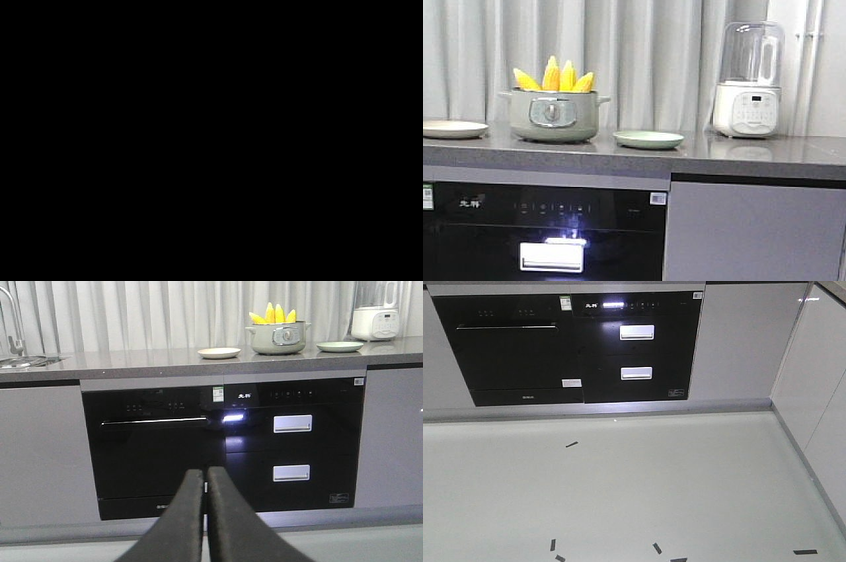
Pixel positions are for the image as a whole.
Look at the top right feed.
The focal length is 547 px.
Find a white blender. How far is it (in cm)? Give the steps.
Position in the image: (749, 80)
Endpoints: (719, 78), (780, 80)
Apparent span = √((780 − 719)² + (80 − 78)²) = 61 px
True span ≈ 21.5 cm
Depth = focal length × true span ÷ apparent span = 547 × 21.5 ÷ 61 = 192.8 cm
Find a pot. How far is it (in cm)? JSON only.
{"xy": [553, 117], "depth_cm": 142.6}
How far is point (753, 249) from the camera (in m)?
1.439
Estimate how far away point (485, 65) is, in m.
1.940
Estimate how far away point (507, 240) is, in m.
1.427
